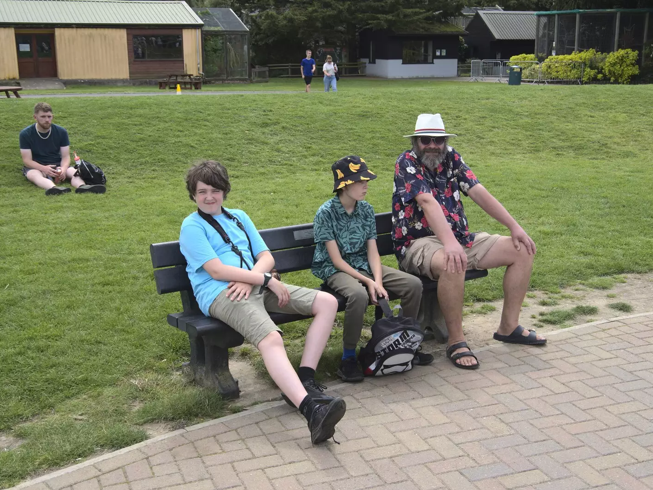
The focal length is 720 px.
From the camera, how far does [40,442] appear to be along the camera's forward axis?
147 inches

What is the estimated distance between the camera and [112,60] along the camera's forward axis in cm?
3234

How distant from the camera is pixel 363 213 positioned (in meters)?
4.95

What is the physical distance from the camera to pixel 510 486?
3334 millimetres

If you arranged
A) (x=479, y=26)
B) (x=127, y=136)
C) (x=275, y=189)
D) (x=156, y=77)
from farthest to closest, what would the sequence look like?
1. (x=479, y=26)
2. (x=156, y=77)
3. (x=127, y=136)
4. (x=275, y=189)

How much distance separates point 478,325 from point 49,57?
31.9 m

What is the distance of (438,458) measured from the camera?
11.8 feet

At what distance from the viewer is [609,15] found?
30.6 m

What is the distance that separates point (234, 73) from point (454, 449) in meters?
33.5

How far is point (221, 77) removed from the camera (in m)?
35.2

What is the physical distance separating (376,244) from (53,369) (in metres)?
2.26

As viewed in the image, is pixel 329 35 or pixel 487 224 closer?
pixel 487 224

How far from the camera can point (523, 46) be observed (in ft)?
157

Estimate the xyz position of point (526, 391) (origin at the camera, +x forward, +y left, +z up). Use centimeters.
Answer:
(434, -121, -88)

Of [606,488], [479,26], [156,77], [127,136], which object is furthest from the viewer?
[479,26]

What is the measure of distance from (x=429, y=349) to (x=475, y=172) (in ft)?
22.3

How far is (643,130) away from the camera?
1472cm

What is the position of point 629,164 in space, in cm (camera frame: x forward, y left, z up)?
(1228, -519, 138)

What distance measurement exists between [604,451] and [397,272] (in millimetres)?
1762

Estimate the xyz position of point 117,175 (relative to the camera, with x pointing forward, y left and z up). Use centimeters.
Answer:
(1095, 315, 105)

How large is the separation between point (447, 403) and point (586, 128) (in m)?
11.9

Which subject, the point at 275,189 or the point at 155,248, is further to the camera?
the point at 275,189
